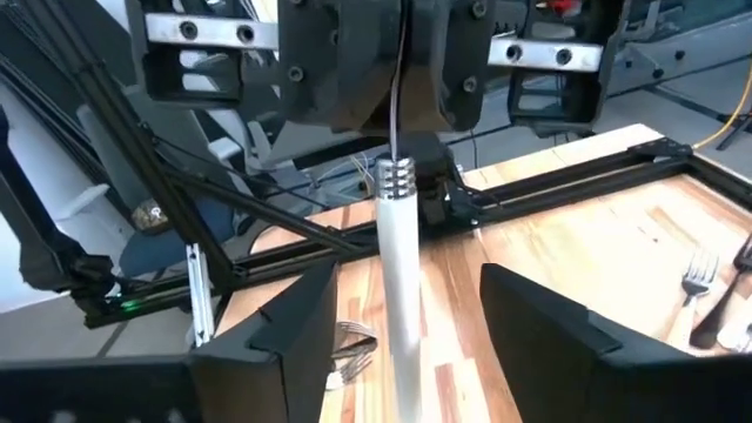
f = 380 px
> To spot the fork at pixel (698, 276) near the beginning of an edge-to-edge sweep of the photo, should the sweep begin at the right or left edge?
right
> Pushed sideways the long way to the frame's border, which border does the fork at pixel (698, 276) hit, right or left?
left
